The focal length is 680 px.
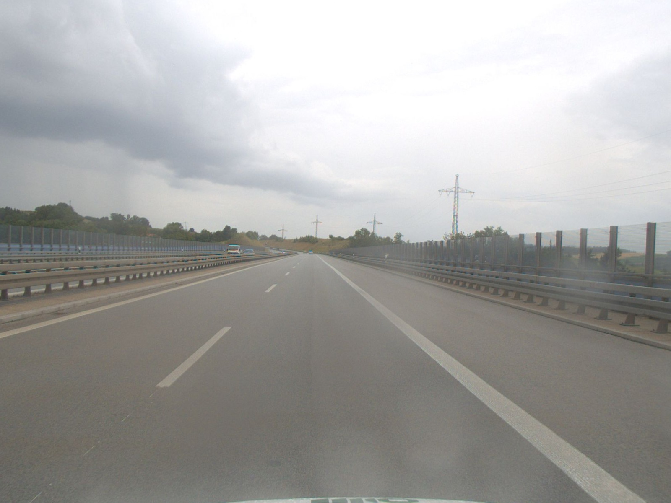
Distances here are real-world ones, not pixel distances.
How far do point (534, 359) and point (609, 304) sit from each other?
613 cm

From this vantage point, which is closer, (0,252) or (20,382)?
(20,382)

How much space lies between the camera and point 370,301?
2074 cm

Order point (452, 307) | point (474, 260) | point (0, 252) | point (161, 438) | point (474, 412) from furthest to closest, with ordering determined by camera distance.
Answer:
1. point (0, 252)
2. point (474, 260)
3. point (452, 307)
4. point (474, 412)
5. point (161, 438)

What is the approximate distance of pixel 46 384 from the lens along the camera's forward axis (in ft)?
24.8

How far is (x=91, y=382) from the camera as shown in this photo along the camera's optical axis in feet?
25.2

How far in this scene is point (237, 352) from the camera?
33.4 feet

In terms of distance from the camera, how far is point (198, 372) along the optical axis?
8.47 metres

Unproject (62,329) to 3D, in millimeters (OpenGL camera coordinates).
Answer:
(-5063, -1373, -12512)

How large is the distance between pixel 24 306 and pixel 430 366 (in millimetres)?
10141

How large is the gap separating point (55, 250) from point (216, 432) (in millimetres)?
57103

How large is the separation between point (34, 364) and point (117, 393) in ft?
7.46

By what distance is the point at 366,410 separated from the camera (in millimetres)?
6480

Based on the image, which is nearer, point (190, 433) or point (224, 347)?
point (190, 433)

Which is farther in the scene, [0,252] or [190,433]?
[0,252]

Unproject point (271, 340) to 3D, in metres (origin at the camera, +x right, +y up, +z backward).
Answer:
(-1.06, -1.41, -11.27)

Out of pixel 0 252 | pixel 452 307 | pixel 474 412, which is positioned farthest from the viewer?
pixel 0 252

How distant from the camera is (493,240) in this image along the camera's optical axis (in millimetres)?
29952

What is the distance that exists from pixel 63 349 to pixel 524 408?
6.75m

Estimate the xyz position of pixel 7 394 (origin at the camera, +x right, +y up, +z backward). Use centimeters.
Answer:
(-339, -141, -698)

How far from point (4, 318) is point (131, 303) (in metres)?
5.55

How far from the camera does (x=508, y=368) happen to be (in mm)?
9021

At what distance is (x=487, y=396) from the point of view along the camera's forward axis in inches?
284
